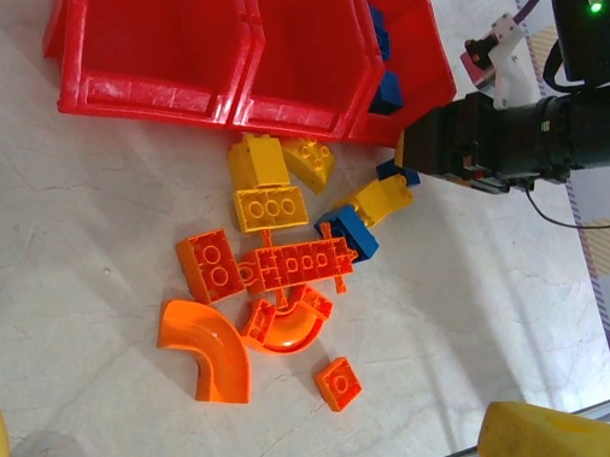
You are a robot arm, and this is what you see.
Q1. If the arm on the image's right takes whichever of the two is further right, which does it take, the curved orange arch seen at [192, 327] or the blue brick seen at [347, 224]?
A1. The blue brick.

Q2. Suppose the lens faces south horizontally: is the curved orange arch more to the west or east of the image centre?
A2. East.

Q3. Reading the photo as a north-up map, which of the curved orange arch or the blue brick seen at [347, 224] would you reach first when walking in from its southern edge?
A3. The curved orange arch.

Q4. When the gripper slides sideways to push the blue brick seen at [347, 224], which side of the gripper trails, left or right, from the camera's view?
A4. Left.

